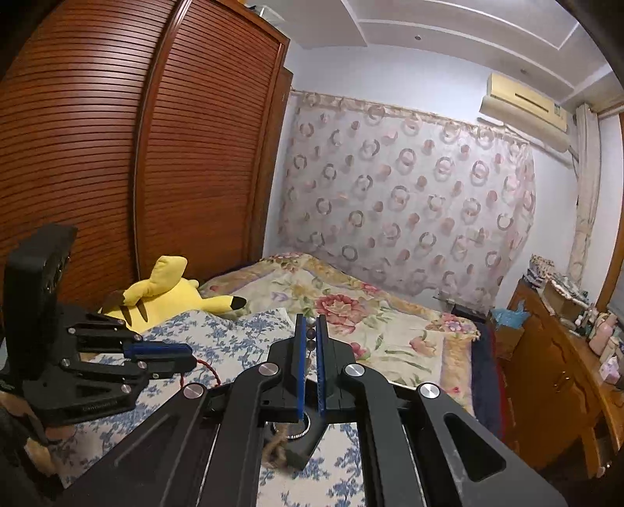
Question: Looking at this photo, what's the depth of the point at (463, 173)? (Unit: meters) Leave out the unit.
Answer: 1.551

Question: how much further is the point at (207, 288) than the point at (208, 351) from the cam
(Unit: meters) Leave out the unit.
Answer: 0.577

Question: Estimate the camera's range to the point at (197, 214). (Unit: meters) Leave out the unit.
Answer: 1.002

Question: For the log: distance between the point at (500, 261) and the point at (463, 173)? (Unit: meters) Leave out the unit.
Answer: 0.793

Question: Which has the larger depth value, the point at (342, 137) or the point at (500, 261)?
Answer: point at (342, 137)

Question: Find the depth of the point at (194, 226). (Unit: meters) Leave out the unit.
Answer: 1.009

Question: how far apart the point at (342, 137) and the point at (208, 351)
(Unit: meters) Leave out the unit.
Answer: 2.012

